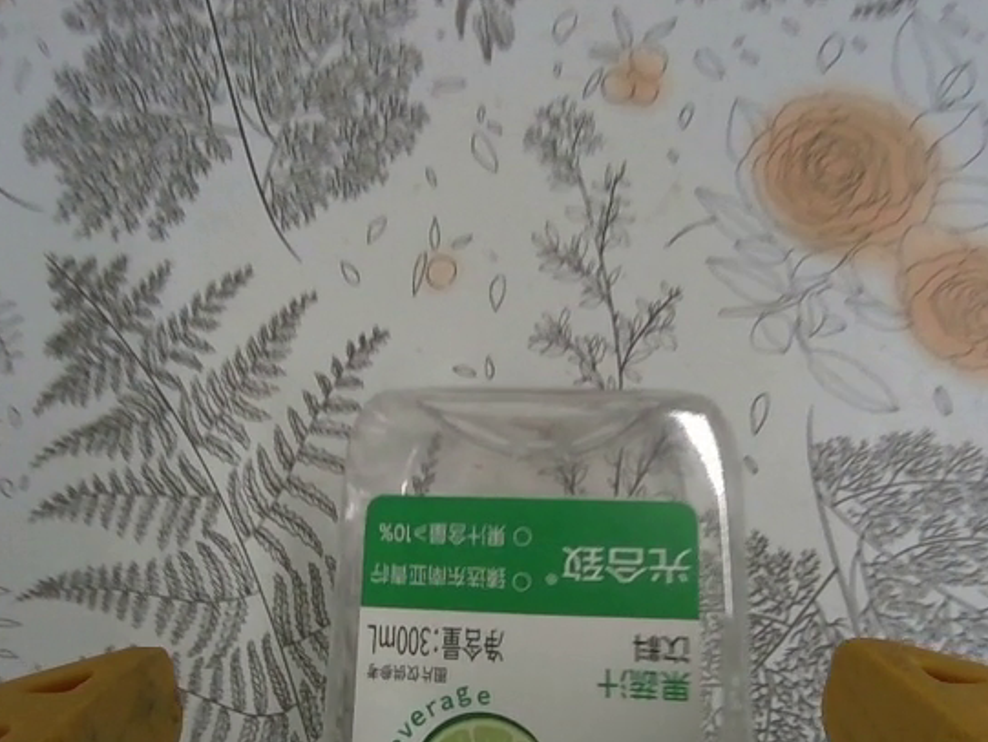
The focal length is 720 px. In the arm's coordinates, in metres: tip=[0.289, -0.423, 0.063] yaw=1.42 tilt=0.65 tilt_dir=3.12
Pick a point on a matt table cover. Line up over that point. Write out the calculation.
Matt table cover: at (185, 249)
Going straight down, the gripper lands at: (511, 665)
Gap right in the image ≈ -0.082 m
Gap up in the image ≈ 0.092 m
Image right, in the arm's axes = (cos(yaw), sin(yaw)) = (cos(1.42), sin(1.42)) = (0.150, 0.989)
Image up, in the arm's axes = (-sin(yaw), cos(yaw)) = (-0.989, 0.150)
Move = gap right × image right + gap up × image up = -0.082 × (0.150, 0.989) + 0.092 × (-0.989, 0.150) = (-0.103, -0.067) m
New position = tip + move = (0.289, -0.423) + (-0.103, -0.067) = (0.186, -0.490) m
Length of the move = √((-0.103)² + (-0.067)²) = 0.123 m
Already lined up (within 0.02 m)? 0.123 ≥ 0.02, so no
